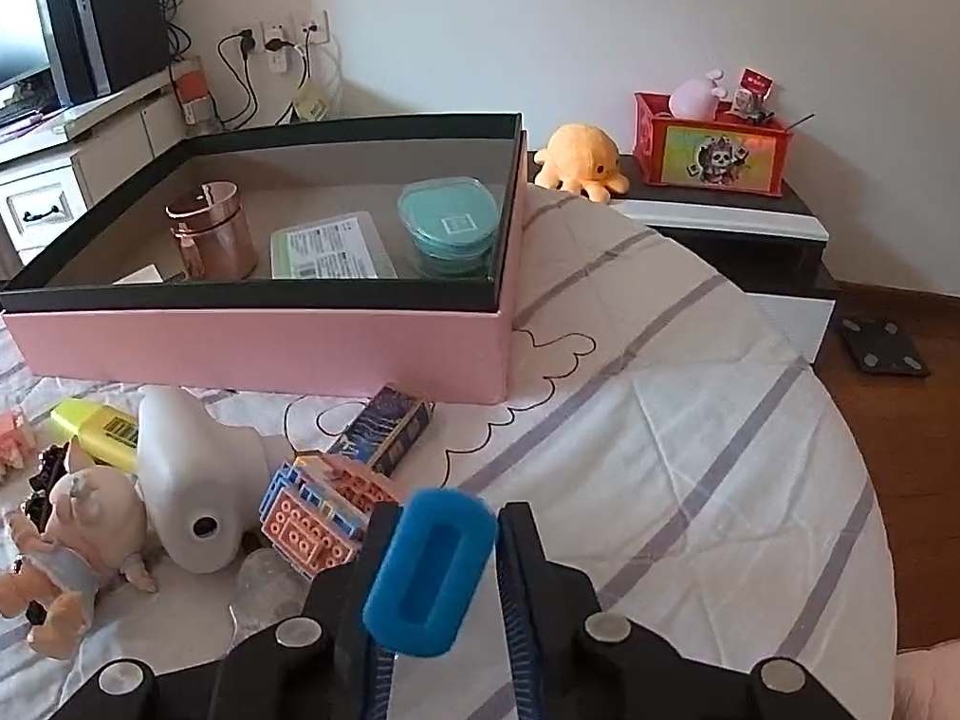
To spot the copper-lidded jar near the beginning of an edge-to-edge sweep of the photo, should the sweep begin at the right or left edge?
Left
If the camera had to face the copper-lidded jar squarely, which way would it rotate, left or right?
Left
